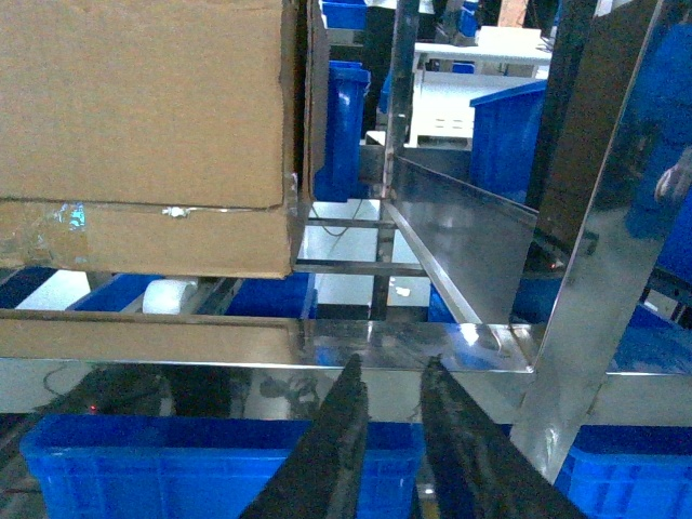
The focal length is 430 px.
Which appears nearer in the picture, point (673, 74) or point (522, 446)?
point (673, 74)

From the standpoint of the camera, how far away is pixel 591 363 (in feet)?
0.68

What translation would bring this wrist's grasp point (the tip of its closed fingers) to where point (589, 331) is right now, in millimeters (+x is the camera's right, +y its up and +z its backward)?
(100, -7, -98)

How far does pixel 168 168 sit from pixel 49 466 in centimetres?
38.5

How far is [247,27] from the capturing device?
0.23m

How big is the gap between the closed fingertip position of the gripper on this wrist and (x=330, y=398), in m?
0.02

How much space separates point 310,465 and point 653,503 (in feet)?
1.96

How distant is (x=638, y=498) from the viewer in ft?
1.59

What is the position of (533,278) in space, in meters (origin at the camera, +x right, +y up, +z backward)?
(0.094, -0.006, -0.226)

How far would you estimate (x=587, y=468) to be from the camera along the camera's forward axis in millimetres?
468

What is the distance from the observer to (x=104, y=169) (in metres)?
0.24

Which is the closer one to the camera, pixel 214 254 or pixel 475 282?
pixel 214 254

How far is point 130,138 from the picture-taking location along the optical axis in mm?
239

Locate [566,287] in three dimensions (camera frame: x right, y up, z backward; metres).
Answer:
(0.093, -0.009, -0.190)

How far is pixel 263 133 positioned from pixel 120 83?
78mm

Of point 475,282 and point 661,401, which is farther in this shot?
point 475,282

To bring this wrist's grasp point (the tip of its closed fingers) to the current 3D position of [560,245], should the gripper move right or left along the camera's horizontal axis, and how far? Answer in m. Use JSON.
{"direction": "right", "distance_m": 0.085}

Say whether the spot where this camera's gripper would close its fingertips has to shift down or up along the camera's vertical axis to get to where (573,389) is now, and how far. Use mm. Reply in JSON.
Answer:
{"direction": "down", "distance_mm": 38}

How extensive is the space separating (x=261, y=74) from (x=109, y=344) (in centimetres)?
16.0

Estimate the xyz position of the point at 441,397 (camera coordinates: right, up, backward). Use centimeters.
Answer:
(1.7, -2.5, -8.2)

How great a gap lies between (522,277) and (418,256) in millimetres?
284

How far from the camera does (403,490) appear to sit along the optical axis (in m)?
0.50

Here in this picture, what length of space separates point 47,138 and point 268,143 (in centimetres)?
12.2

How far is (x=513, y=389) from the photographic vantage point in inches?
8.46

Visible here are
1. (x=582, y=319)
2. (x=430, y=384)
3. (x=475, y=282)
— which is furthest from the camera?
(x=475, y=282)

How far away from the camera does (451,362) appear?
216 mm

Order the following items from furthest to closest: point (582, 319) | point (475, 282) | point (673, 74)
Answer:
1. point (475, 282)
2. point (582, 319)
3. point (673, 74)
